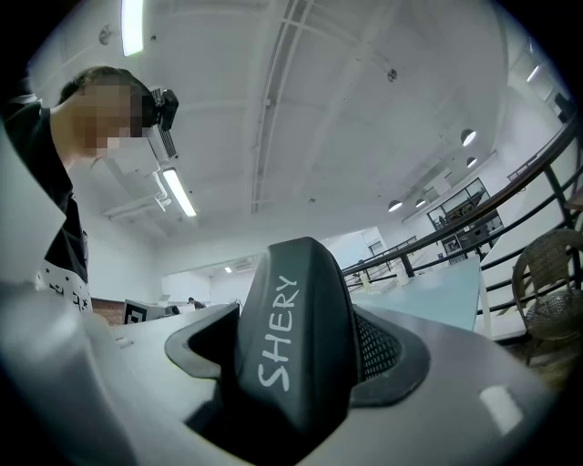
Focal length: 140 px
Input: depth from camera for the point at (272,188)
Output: 3.63 m
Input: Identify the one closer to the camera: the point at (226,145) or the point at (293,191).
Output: the point at (226,145)
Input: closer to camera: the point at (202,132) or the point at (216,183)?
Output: the point at (202,132)
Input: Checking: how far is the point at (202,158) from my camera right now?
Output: 2.05 m
